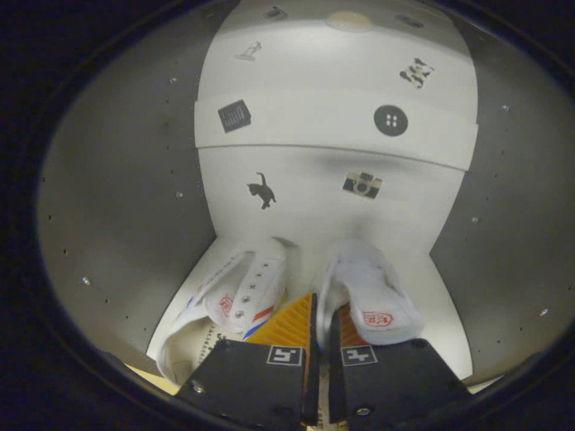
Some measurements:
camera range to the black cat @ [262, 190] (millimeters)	225
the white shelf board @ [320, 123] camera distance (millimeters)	164
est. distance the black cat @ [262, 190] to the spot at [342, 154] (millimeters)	102
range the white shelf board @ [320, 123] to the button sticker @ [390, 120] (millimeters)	70
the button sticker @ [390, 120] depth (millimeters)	145
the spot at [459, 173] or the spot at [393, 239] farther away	spot at [393, 239]
